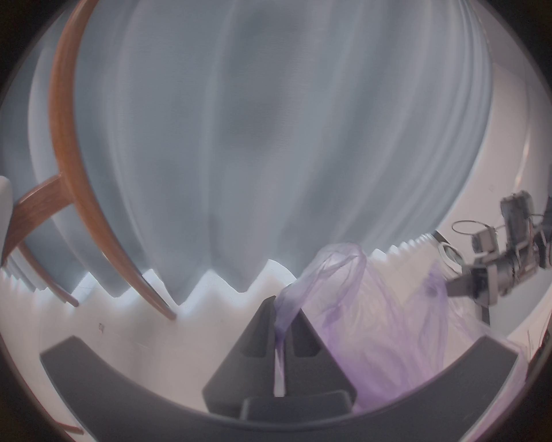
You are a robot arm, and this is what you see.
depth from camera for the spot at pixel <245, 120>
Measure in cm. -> 17.2 cm
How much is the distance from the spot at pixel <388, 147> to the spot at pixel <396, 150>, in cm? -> 18.3 cm
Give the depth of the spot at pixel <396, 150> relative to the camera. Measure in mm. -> 323 mm
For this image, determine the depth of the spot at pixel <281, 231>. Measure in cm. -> 42.1 cm
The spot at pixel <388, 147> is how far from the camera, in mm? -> 214 mm
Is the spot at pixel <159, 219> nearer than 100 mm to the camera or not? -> No
